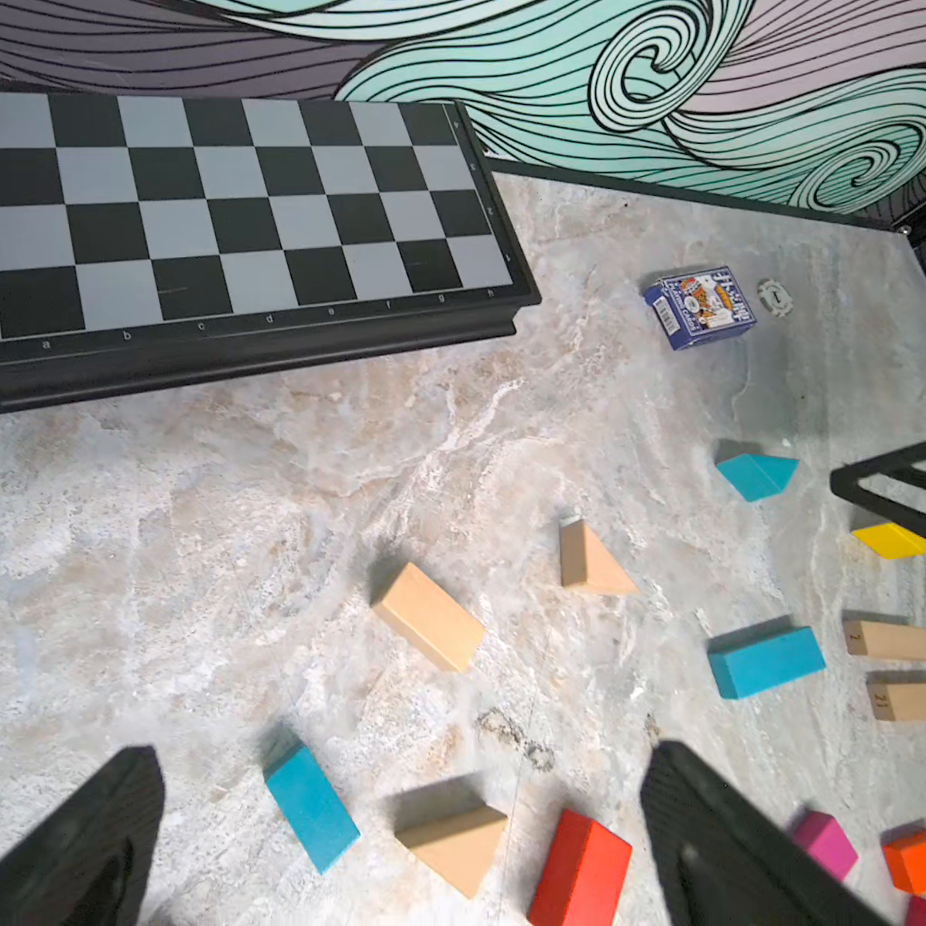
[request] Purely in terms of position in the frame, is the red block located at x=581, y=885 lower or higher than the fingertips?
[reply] lower
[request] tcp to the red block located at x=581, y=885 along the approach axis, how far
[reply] 9.1 cm
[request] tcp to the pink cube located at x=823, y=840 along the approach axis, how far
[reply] 13.6 cm
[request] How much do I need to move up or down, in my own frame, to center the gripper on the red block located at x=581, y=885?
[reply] 22.0 cm down
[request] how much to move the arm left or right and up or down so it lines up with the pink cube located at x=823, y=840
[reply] 27.6 cm to the right, 26.3 cm down
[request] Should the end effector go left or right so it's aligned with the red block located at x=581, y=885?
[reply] right
